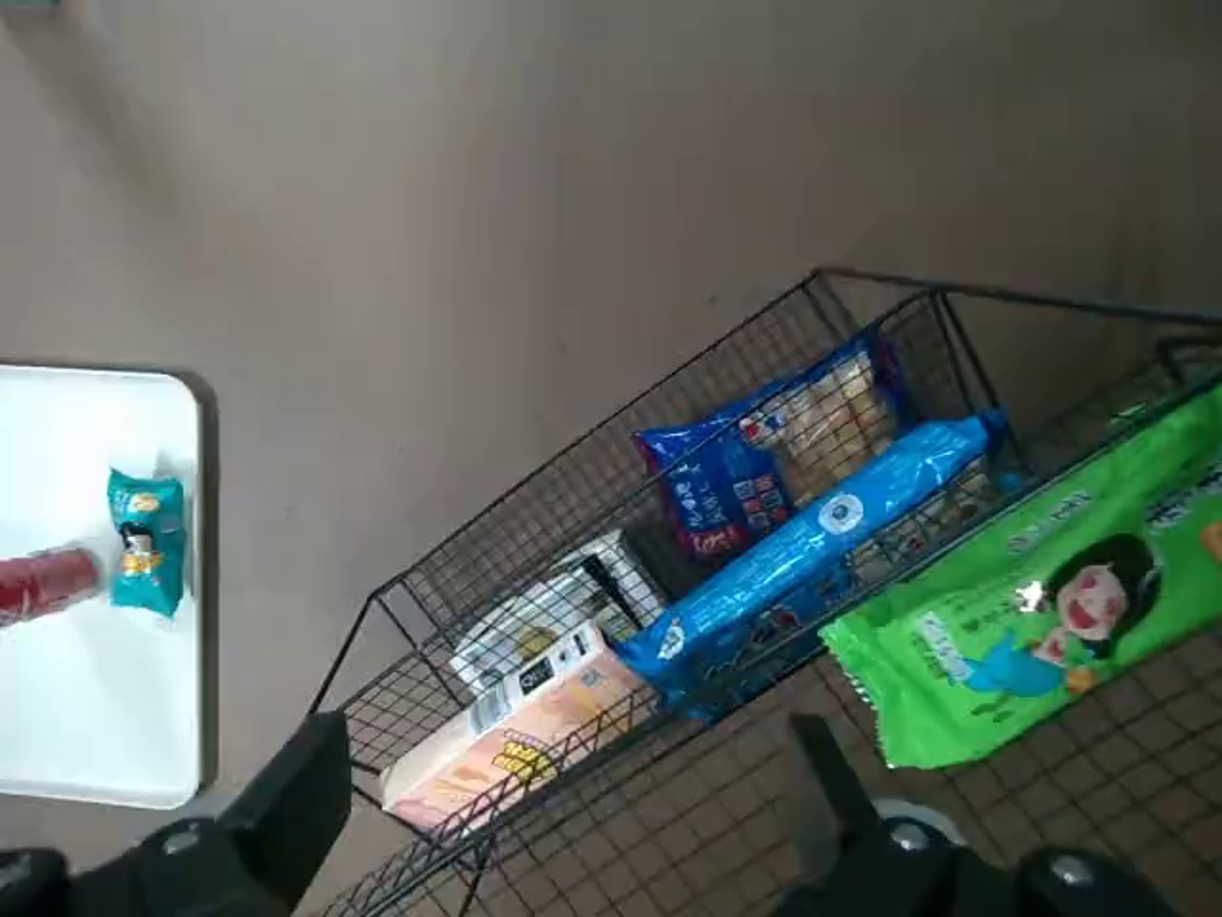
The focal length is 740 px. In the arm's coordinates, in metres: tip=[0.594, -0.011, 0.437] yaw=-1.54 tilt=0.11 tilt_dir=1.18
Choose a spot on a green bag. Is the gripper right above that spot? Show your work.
Green bag: at (1100, 568)
Going straight down, the gripper lands at: (659, 492)
Gap right in the picture ~ 0.128 m
Gap up in the picture ~ 0.024 m (measured in the arm's xy plane; from this camera angle, the point appears below the landing spot)
Picture right, in the arm's axes = (cos(yaw), sin(yaw)) = (cos(-1.54), sin(-1.54)) = (0.031, -1.000)
Picture up, in the arm's axes = (-sin(yaw), cos(yaw)) = (1.000, 0.031)
Move = gap right * picture right + gap up * picture up = 0.128 * (0.031, -1.000) + 0.024 * (1.000, 0.031) = (0.028, -0.127) m
Target = tip + move = (0.594, -0.011) + (0.028, -0.127) = (0.622, -0.138) m
Length of the move = sqrt(0.028**2 + (-0.127)**2) = 0.130 m
Lined up (within 0.02 m)? 0.130 >= 0.02, so no
